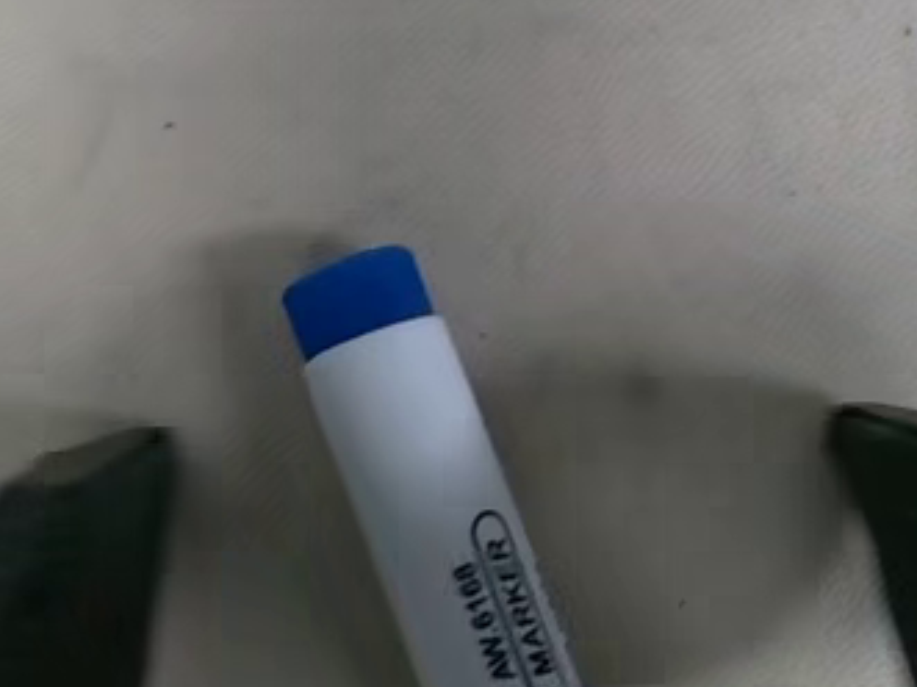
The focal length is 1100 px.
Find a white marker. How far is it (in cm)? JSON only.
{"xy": [414, 469], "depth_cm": 9.8}
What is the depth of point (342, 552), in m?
0.108
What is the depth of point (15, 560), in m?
0.072
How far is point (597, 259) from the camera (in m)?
0.111
